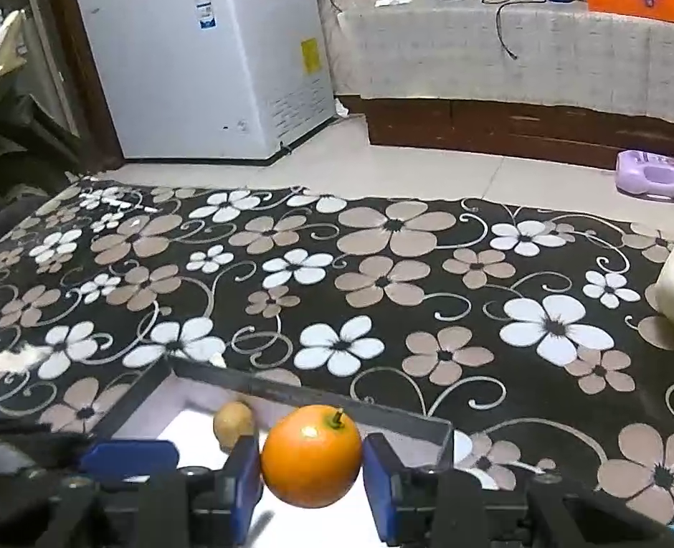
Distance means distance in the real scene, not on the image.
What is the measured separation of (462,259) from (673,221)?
1.172 metres

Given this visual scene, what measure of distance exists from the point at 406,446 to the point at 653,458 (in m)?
0.135

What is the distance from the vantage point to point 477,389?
29.4 cm

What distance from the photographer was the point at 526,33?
1.405 m

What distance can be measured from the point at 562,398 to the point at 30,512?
0.276 m

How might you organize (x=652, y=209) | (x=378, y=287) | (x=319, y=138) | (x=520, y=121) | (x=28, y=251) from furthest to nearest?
(x=319, y=138) → (x=520, y=121) → (x=652, y=209) → (x=28, y=251) → (x=378, y=287)

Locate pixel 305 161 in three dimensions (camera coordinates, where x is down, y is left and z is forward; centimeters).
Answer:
(-40.3, 10.9, 188.3)

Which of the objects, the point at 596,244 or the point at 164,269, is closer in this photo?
the point at 596,244

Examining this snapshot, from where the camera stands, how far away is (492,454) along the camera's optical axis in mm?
253

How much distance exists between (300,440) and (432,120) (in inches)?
68.94

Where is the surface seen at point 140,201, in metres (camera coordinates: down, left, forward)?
(-0.091, 0.235, 0.610)

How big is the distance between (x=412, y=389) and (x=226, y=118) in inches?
68.42

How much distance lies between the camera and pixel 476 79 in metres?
1.582

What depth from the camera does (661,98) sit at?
1303 millimetres

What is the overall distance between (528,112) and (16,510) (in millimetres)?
1715

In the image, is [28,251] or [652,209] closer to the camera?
[28,251]

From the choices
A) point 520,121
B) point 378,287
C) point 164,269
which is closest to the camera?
point 378,287

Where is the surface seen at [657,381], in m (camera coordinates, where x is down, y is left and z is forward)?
(0.060, -0.192, 0.273)

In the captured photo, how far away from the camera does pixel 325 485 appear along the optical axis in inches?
4.92

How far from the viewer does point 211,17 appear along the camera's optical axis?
1.629m

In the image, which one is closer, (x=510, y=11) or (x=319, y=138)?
(x=510, y=11)

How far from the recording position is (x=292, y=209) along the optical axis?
1.720 feet

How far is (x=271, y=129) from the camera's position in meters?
1.882
